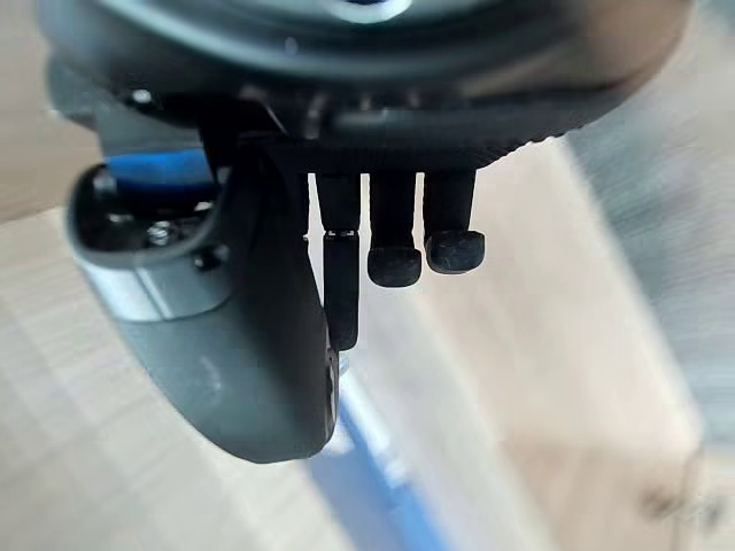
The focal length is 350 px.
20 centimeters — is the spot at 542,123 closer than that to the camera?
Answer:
Yes
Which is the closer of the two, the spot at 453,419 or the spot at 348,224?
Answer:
The spot at 348,224
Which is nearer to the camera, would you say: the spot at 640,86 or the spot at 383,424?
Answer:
The spot at 640,86
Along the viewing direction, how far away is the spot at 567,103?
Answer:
6.0 centimeters
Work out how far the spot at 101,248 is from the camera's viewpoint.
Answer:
4.3 centimeters
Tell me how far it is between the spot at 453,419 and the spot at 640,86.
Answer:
28.4 centimeters
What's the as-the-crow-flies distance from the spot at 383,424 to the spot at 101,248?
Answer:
36.8 centimeters
